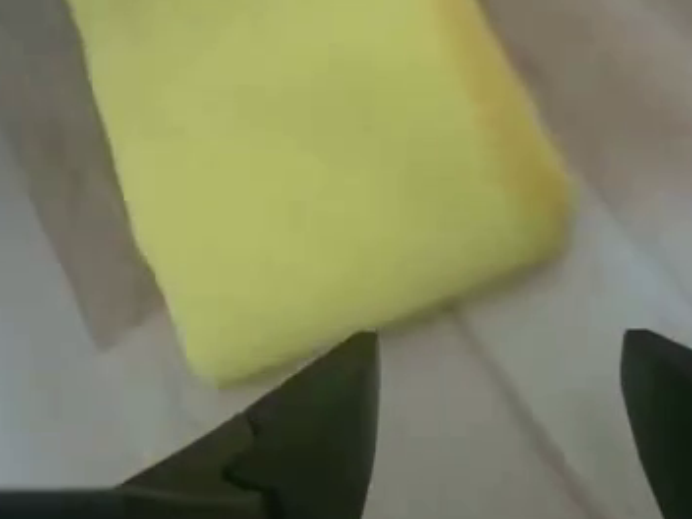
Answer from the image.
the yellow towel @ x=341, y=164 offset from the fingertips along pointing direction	0.049 m
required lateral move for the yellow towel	left
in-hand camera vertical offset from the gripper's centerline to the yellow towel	up: 0.021 m
